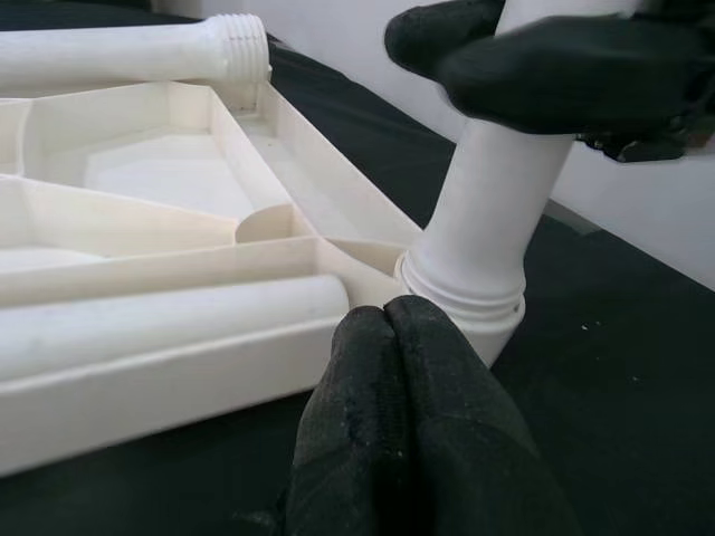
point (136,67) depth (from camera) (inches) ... 12.7
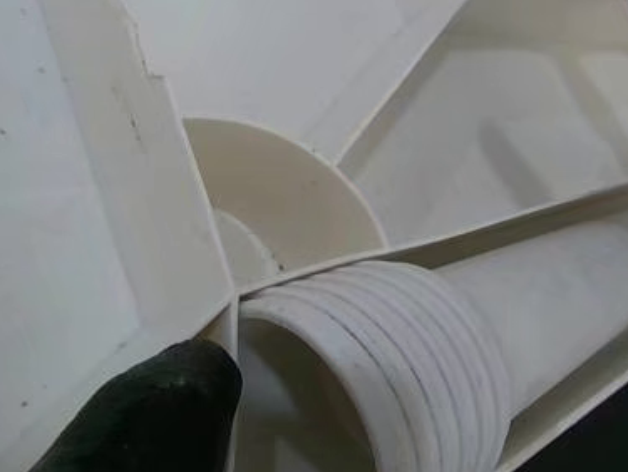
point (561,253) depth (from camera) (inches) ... 6.7
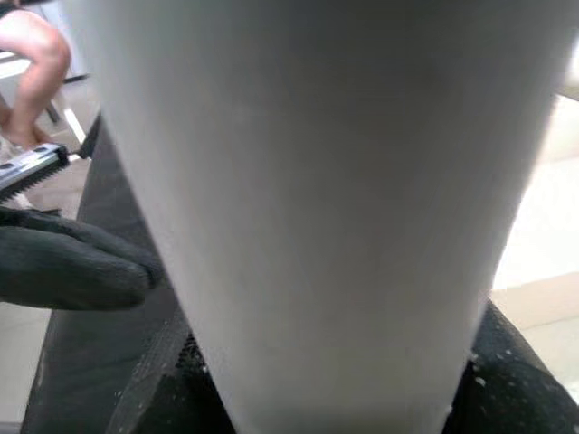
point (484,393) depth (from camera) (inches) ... 2.4
